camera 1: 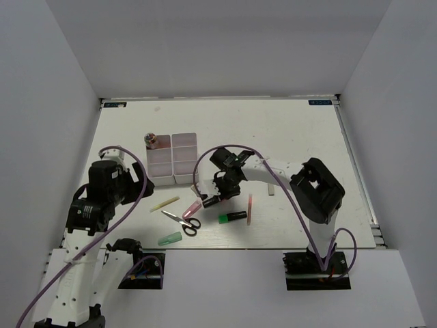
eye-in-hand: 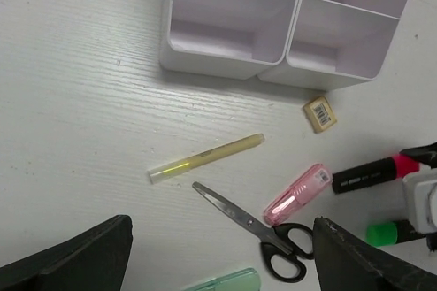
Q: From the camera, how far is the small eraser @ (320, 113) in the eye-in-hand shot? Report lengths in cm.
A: 36.3 centimetres
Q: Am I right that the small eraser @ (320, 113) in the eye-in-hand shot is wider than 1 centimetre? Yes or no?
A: yes
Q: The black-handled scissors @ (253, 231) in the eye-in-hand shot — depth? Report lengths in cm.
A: 36.3 centimetres
